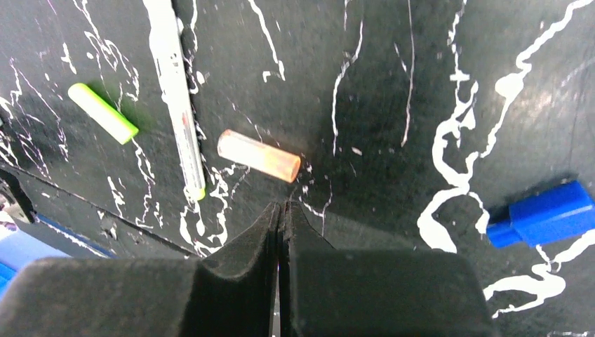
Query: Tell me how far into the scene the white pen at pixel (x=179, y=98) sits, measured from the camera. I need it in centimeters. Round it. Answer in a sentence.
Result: Seen from the camera, the white pen at pixel (x=179, y=98) lies at a depth of 14 cm.
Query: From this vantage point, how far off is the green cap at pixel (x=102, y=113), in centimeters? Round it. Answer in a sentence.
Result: Seen from the camera, the green cap at pixel (x=102, y=113) lies at a depth of 17 cm.
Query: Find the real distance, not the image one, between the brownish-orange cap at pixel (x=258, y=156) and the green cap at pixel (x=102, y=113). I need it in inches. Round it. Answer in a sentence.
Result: The distance separating the brownish-orange cap at pixel (x=258, y=156) and the green cap at pixel (x=102, y=113) is roughly 4 in.
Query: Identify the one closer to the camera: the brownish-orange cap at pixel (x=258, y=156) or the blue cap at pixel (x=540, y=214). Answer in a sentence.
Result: From the camera's viewpoint, the closer of the brownish-orange cap at pixel (x=258, y=156) and the blue cap at pixel (x=540, y=214) is the blue cap.
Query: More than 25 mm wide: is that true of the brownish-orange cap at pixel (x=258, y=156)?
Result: Nope
